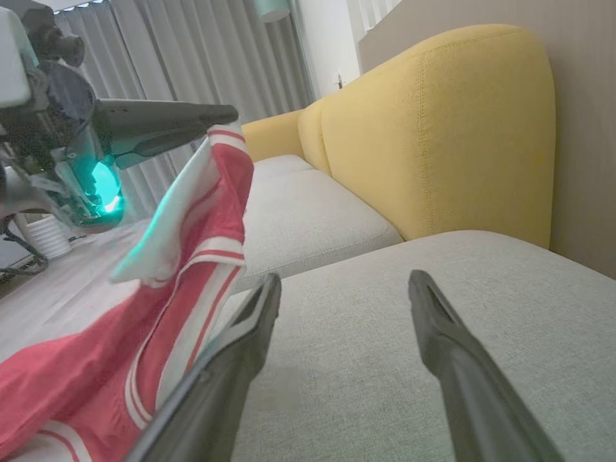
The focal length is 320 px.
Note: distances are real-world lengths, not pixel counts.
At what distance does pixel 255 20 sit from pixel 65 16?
1775mm

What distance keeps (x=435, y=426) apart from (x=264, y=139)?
2.844 m

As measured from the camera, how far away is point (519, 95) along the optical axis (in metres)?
0.549

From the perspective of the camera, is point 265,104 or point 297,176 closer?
point 297,176

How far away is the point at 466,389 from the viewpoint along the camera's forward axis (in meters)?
0.060

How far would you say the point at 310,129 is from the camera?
2.081 meters

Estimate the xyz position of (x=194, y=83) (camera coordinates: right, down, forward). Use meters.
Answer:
(-1.168, -1.525, 3.518)

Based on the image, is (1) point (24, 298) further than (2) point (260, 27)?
No

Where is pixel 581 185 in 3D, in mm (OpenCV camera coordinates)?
(517, -88, 552)

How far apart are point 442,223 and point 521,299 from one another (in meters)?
0.344

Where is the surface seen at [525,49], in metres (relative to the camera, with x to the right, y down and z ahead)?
(0.381, -0.322, 0.536)

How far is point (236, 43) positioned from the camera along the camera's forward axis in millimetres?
3457

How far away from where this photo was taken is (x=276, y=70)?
139.83 inches

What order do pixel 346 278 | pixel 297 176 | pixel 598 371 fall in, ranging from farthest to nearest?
pixel 297 176 > pixel 346 278 > pixel 598 371

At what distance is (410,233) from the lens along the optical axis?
0.689 meters

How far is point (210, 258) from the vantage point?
20.1 centimetres

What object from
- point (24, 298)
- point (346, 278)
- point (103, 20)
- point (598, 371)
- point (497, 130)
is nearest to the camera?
point (598, 371)

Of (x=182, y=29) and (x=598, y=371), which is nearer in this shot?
(x=598, y=371)

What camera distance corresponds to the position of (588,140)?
0.514m

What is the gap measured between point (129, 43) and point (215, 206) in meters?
4.007

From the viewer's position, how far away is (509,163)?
58.1 cm

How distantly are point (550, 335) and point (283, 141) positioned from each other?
2.773 m

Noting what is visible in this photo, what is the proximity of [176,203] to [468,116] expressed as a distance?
54.0 cm
